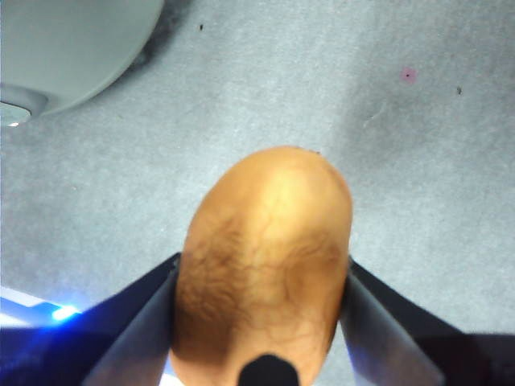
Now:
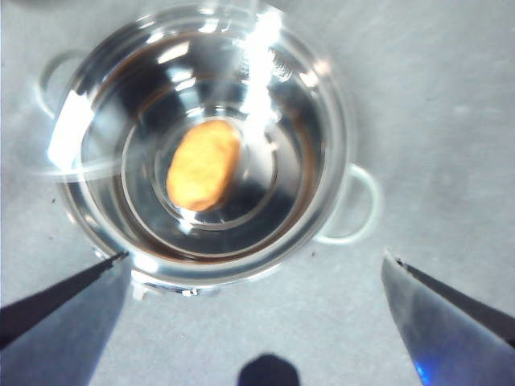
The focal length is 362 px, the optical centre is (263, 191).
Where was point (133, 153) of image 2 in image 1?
out of view
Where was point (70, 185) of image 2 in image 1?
out of view
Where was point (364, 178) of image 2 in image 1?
out of view
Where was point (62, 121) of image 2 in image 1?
out of view
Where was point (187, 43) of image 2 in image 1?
out of view
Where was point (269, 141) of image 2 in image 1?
out of view
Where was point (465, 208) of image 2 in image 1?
out of view
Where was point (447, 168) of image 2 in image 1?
out of view
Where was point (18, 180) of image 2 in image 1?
out of view
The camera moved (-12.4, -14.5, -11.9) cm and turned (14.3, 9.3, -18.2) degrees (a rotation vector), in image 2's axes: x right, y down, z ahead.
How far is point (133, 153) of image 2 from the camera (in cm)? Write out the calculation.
Same point in image 1: out of view, so can't triangulate
Depth ~ 37.7 cm
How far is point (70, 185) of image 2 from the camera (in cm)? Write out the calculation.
Same point in image 1: out of view, so can't triangulate
Depth ~ 29.1 cm
